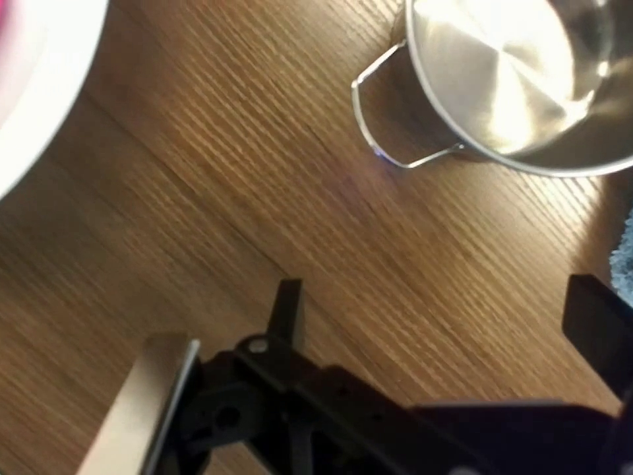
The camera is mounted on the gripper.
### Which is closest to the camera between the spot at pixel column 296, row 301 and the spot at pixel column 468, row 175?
Pretty sure it's the spot at pixel column 296, row 301.

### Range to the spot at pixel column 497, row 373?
21.5 centimetres, roughly.

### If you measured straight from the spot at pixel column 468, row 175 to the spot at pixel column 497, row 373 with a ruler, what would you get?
It's about 9.2 centimetres.

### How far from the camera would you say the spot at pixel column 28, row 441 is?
It's about 23.7 centimetres away.

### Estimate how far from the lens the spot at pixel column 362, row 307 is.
I'd say 21.5 centimetres.

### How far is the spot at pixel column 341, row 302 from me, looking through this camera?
Roughly 21.5 centimetres.

